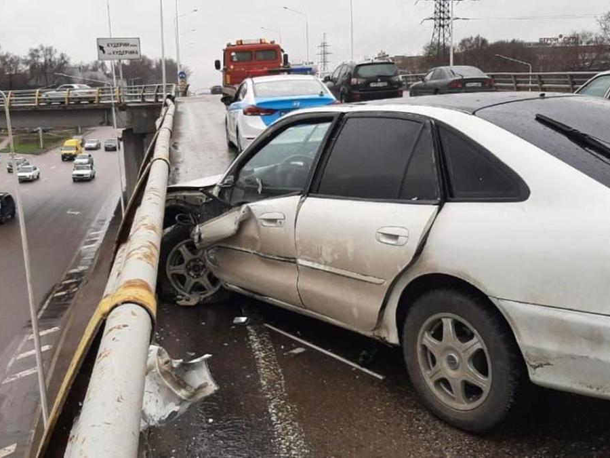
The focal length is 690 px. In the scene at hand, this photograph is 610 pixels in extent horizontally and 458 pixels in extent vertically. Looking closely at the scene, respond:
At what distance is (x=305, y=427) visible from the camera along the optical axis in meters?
3.65

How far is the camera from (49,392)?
19.2 m

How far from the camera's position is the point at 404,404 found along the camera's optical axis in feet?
12.4

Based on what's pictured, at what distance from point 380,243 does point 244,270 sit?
153 centimetres

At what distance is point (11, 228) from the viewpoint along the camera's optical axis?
5109 cm

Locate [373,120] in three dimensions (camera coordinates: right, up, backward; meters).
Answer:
(0.41, 0.65, -4.11)

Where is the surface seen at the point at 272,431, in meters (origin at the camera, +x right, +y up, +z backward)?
(-0.17, -1.06, -3.63)

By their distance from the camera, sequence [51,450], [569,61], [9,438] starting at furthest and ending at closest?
[569,61] → [9,438] → [51,450]

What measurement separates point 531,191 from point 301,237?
1.61m

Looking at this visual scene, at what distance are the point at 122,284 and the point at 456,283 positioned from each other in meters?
1.55

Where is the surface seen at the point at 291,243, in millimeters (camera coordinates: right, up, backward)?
(-82, -94, -4376)

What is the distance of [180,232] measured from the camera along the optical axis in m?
5.57

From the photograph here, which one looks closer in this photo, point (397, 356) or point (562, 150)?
point (562, 150)

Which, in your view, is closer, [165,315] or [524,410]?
[524,410]

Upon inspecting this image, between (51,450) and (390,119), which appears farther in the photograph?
(390,119)

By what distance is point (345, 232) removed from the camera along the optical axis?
391cm

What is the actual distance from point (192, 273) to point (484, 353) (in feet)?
9.96

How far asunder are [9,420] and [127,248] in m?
17.5

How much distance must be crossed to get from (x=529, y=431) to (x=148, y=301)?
1.97m

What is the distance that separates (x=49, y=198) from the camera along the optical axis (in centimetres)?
6366

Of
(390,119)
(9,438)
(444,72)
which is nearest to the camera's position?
(390,119)

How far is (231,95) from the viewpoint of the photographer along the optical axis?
1932 cm

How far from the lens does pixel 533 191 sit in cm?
306
